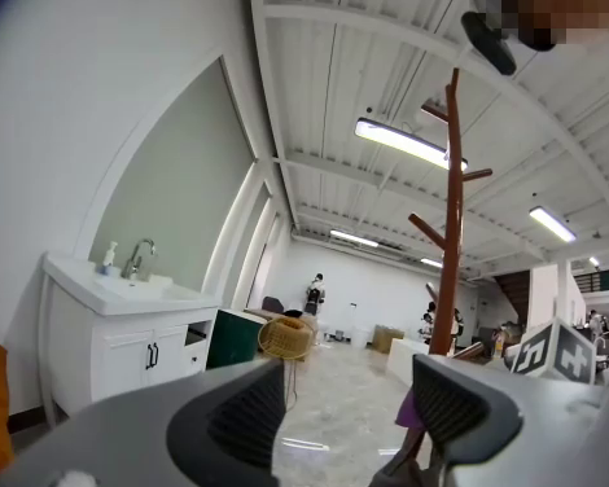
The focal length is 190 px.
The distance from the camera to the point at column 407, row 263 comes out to 4.5 m.
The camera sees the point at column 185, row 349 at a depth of 1.0 m.
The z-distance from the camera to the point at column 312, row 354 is 3.1 m.
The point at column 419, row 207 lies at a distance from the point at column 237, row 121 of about 2.9 m.
